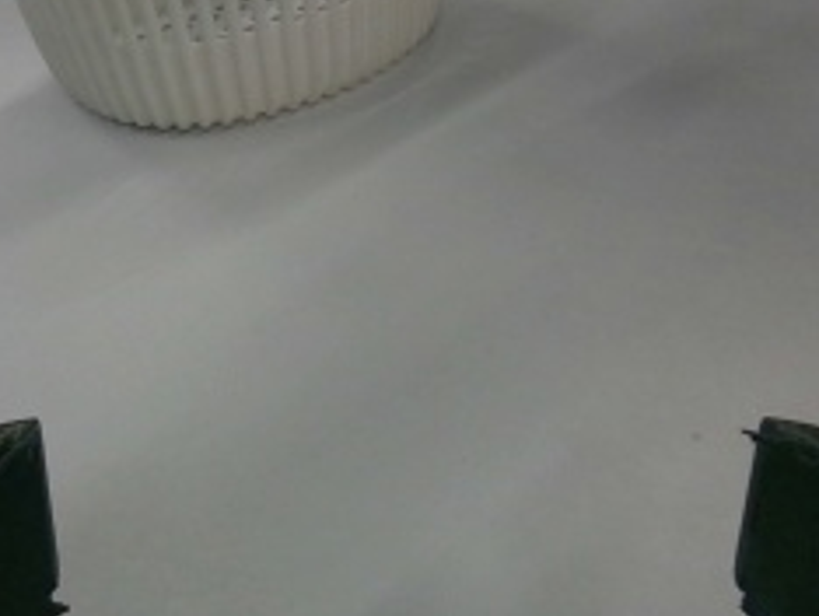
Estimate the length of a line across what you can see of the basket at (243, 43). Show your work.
Physical span ≈ 12.5 cm
Opposite edges: (43, 52), (404, 52)
Span in the image = 404 − 43 = 361 px
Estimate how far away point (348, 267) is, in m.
0.216
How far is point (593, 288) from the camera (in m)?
0.202
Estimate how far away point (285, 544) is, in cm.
16.3
